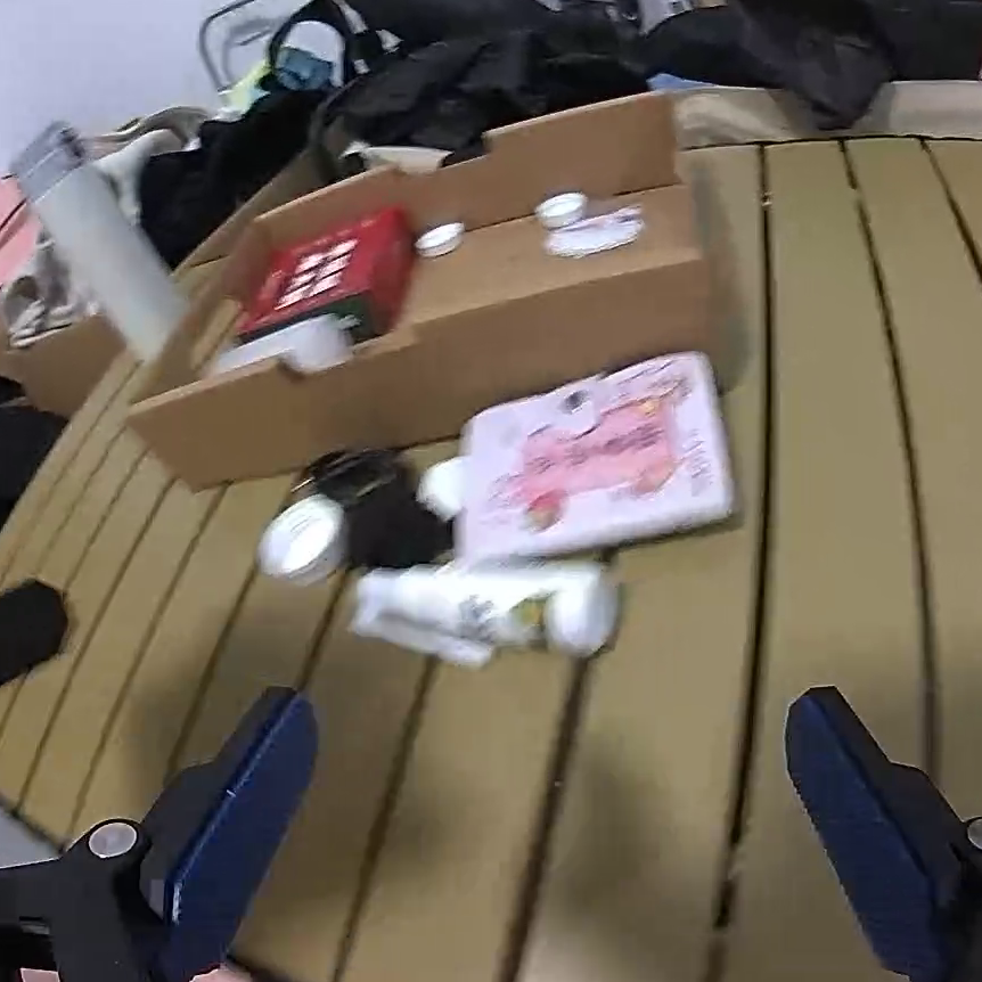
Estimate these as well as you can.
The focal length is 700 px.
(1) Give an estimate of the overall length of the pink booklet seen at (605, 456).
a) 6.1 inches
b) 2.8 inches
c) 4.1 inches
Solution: c
